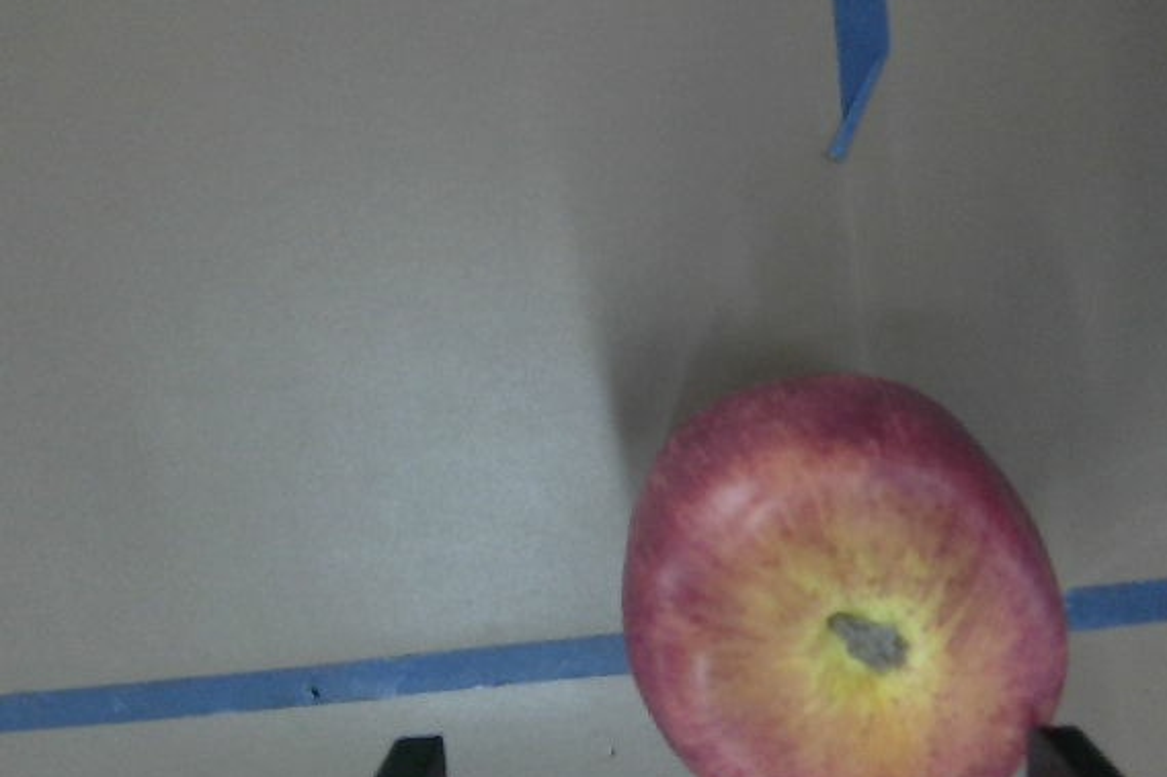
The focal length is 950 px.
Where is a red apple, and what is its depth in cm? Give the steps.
Pixel: (846, 624)
Edges: (634, 675), (1040, 540)
Size in the image = √((1040 - 634)² + (675 - 540)²) = 428 px
True size ≈ 6.6 cm
Depth = focal length · true size / size in the image = 950 · 6.6 / 428 = 14.6 cm
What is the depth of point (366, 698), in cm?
22.0
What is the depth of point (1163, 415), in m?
0.191
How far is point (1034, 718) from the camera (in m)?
0.143
